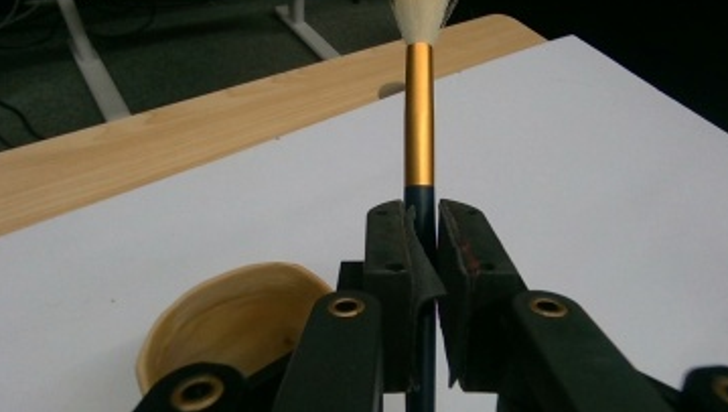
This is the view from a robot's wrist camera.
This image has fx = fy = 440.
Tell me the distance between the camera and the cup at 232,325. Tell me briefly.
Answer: The depth is 20.2cm.
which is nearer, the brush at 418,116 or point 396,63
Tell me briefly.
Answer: Looks like the brush at 418,116.
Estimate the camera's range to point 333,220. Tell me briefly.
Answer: About 30.3cm from the camera.
